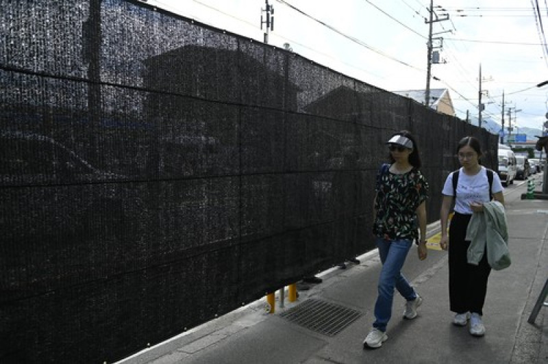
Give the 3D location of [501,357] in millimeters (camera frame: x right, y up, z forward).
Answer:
(1806, -1397, 3439)

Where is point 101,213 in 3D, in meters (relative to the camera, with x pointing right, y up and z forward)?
(-0.97, -0.18, 2.44)

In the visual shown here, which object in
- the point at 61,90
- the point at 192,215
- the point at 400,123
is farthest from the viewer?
the point at 400,123

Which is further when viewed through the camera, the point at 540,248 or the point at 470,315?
the point at 540,248

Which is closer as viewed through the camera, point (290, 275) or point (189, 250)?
point (189, 250)

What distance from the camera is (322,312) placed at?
455cm

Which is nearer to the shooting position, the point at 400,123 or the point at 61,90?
the point at 61,90

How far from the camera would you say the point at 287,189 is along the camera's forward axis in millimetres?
4031

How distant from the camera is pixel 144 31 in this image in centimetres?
264

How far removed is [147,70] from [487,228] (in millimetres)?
3101

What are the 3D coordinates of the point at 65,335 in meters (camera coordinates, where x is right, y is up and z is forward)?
(-1.12, -0.83, 2.32)

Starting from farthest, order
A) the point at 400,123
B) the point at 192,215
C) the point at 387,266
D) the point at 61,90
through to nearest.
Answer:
the point at 400,123, the point at 387,266, the point at 192,215, the point at 61,90

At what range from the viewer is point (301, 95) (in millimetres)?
4199

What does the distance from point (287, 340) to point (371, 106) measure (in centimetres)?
330

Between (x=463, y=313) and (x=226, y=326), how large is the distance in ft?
7.43

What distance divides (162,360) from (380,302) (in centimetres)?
185

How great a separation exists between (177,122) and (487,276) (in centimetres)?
308

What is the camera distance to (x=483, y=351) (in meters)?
3.56

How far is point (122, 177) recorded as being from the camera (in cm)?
254

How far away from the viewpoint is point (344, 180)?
5102 mm

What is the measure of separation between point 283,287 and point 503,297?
103 inches

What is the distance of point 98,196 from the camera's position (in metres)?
2.42

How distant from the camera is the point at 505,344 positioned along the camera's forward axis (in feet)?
12.1
